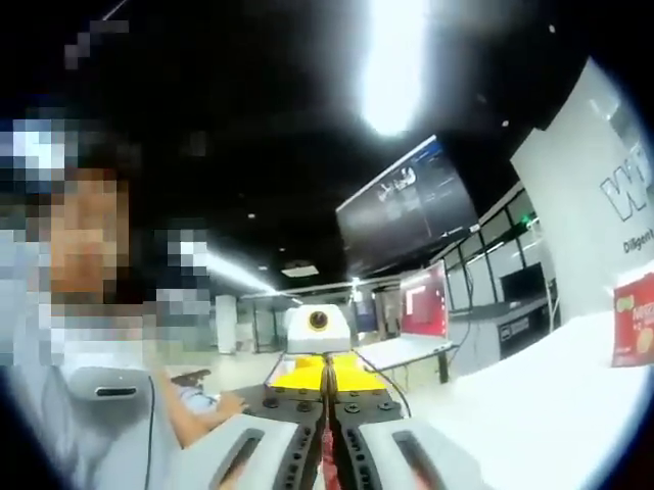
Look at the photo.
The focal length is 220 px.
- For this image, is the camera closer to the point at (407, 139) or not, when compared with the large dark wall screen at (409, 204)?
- nope
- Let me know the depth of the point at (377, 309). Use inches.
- 228 in
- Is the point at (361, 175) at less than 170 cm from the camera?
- nope
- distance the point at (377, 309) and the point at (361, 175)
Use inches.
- 164 in
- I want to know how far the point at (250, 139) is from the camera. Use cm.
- 181 cm
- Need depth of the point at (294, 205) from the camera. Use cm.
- 298 cm
